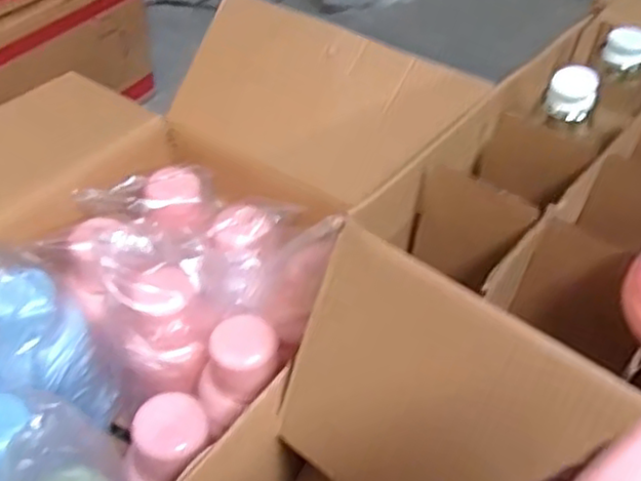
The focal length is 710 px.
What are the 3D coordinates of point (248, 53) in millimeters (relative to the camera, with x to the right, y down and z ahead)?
(-104, -259, 991)

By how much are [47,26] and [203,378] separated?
82.0 cm

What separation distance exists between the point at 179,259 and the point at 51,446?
26.0 centimetres

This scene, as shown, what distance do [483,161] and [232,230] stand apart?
32.3 cm

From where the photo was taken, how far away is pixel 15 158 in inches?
39.26

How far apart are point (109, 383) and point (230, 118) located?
1.315 ft

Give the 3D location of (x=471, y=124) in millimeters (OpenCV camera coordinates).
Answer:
(152, -119, 758)

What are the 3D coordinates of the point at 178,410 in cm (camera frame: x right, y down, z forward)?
(-14.9, 17.7, 72.4)

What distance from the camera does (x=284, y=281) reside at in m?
0.866

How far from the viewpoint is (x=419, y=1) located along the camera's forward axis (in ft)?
6.536

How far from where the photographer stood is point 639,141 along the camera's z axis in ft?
2.684

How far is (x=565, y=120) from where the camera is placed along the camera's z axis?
76.4 centimetres

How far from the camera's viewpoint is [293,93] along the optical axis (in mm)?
945

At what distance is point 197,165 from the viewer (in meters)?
1.013

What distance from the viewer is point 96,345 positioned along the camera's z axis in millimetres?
869

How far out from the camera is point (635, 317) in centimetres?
55.4
